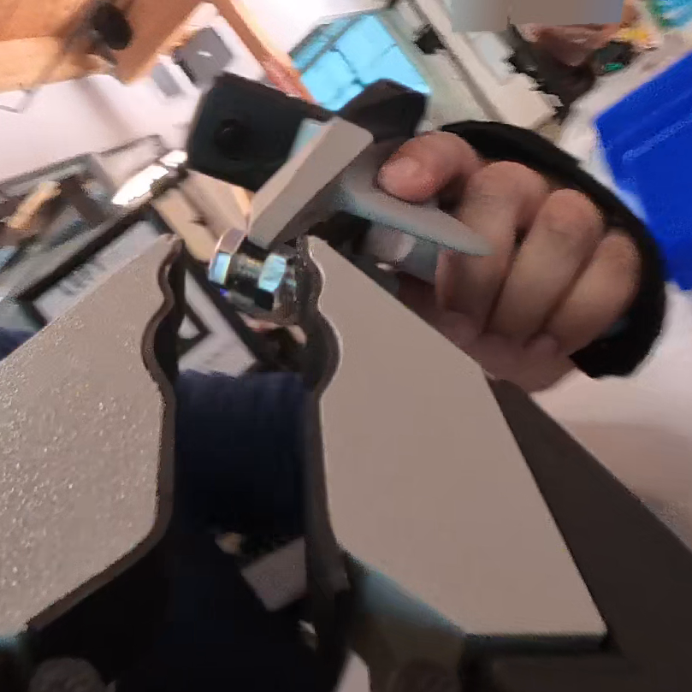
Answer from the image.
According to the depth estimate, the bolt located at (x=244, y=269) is 14.8 cm from the camera.
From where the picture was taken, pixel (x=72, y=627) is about 6.3 cm away.
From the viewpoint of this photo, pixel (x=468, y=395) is 9.6 cm away.
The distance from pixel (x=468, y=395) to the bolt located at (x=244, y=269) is 6.9 cm.
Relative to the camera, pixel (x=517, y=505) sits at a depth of 8.1 cm.
